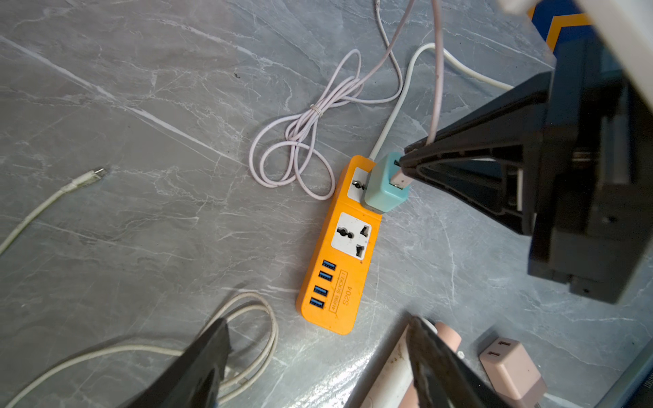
Query: Which sideways move, left or right, gets the gripper away from the teal charger block at (384, 196)?
(A) left
(B) right
Result: (A)
Query: If we drive the gripper forward 6 inches, do the fingertips stop short of the point where they'd be even with the power strip at (330, 296)?
(A) Yes
(B) No
Result: (B)
Query: how far and which way, in camera directions (left/right, up/down, forward/back), is the teal charger block at (384, 196) from the power strip at (330, 296)?
(A) left by 1.9 inches, down by 3.2 inches, forward by 0.0 inches
(B) right by 1.9 inches, up by 3.2 inches, forward by 0.0 inches
(C) right by 1.9 inches, down by 3.2 inches, forward by 0.0 inches
(D) left by 1.9 inches, up by 3.2 inches, forward by 0.0 inches
Result: (B)
